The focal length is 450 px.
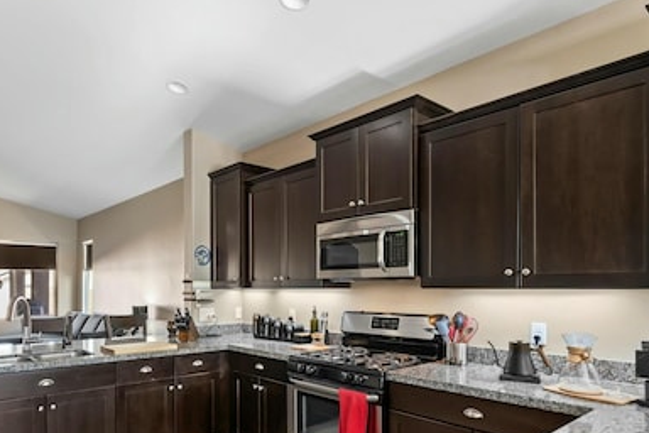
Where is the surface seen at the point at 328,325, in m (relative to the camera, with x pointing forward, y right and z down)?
(3.82, 0.02, 0.94)

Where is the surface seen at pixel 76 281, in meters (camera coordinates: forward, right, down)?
(8.65, -5.18, 1.34)

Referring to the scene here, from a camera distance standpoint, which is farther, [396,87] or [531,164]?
[396,87]

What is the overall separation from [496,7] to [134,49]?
7.65 ft

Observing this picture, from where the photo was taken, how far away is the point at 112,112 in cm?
416

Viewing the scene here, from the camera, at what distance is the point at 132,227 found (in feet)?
22.5

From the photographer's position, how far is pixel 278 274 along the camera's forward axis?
12.8 ft

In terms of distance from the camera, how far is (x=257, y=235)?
412cm

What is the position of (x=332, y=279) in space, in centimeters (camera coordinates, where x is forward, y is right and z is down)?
(339, 3, 48)

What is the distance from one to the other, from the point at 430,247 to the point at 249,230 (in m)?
1.84

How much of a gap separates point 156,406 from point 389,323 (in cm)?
184

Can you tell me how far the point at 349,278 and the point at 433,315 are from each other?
1.97ft

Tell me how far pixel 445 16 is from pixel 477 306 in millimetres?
1738

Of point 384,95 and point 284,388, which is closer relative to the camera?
point 284,388

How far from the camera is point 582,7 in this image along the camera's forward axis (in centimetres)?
284

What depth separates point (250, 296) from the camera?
4505 mm

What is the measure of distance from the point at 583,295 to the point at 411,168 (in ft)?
3.83

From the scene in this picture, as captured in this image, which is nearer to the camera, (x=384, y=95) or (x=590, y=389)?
(x=590, y=389)

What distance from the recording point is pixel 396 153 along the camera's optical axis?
313 centimetres

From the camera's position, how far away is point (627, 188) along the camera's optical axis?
2.32 m

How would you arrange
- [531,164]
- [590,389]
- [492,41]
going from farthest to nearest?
1. [492,41]
2. [531,164]
3. [590,389]

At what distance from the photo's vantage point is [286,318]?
4181 millimetres

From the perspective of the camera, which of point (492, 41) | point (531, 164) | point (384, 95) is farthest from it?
point (384, 95)
